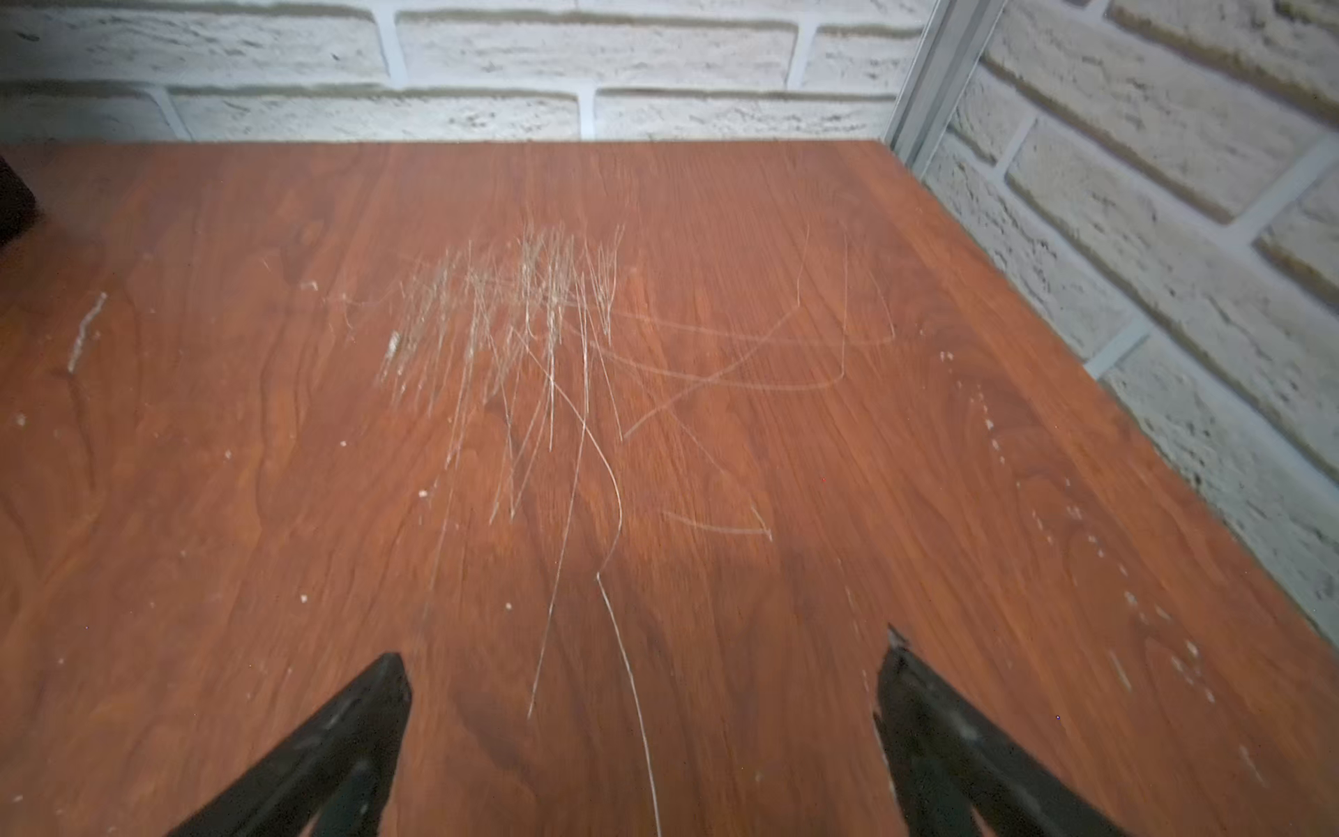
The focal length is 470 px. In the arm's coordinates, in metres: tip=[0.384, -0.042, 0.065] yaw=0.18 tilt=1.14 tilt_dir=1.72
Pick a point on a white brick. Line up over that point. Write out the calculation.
White brick: at (1192, 126)
Spot straight below the gripper: (647, 723)
Gap right in the image ≈ 0.257 m
Gap up in the image ≈ 0.225 m
Image right, in the arm's axes = (cos(yaw), sin(yaw)) = (cos(0.18), sin(0.18)) = (0.984, 0.179)
Image up, in the arm's axes = (-sin(yaw), cos(yaw)) = (-0.179, 0.984)
Move = gap right · image right + gap up · image up = 0.257 · (0.984, 0.179) + 0.225 · (-0.179, 0.984) = (0.213, 0.267) m
Target = tip + move = (0.384, -0.042) + (0.213, 0.267) = (0.597, 0.225) m
Distance to move = √(0.213² + 0.267²) = 0.342 m
Lined up to begin with (within 0.02 m)? 0.342 ≥ 0.02, so no
